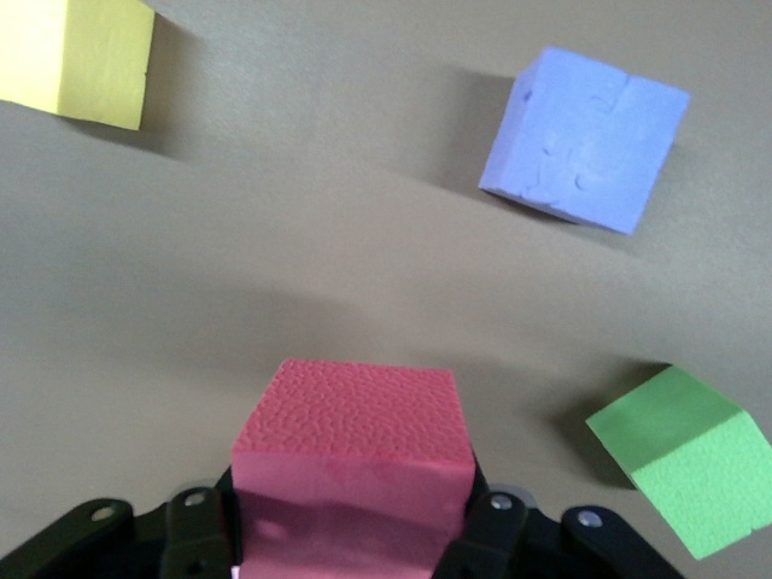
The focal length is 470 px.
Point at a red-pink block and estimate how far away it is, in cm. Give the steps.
Location: (355, 461)
Edge pixels: (233, 469), (474, 469)
Size in the image = 474 - 233 = 241 px
Physical size: about 5.9 cm
Depth = focal length * physical size / size in the image = 470 * 5.9 / 241 = 11.5 cm
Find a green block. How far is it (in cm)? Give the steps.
Location: (684, 443)
Edge pixels: (647, 496), (748, 416)
Size in the image = sqrt((748 - 647)^2 + (496 - 416)^2) = 129 px
Physical size: about 5.9 cm
Depth = focal length * physical size / size in the image = 470 * 5.9 / 129 = 21.5 cm
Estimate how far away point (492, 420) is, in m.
0.283
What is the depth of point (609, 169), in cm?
19.2
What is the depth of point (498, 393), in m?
0.279
